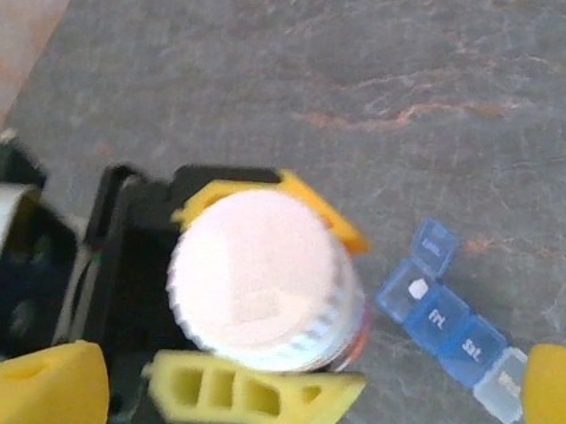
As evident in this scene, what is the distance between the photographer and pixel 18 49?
675 mm

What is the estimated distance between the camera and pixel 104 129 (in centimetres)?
56.5

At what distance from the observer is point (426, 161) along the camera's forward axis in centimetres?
39.9

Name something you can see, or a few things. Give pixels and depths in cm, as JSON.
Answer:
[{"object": "white bottle", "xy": [260, 276], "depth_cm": 12.9}]

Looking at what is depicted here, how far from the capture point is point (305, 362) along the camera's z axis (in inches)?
5.54

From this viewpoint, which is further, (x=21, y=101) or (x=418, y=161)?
(x=21, y=101)

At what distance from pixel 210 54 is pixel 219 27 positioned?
0.029 metres

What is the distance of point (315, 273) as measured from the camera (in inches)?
5.00

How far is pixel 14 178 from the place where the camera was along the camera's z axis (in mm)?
157

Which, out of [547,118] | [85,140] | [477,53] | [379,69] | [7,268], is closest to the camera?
[7,268]

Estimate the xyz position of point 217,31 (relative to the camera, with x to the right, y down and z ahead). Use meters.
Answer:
(-0.064, -0.177, 0.520)

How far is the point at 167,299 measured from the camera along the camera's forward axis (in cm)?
20.7

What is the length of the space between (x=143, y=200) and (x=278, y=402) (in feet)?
0.276

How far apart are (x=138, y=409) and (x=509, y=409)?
0.246 m

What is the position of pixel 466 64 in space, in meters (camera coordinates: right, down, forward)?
(0.140, -0.112, 0.397)

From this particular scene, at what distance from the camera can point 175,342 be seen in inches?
7.97

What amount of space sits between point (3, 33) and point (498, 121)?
58.3cm

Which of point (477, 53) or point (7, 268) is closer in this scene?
point (7, 268)
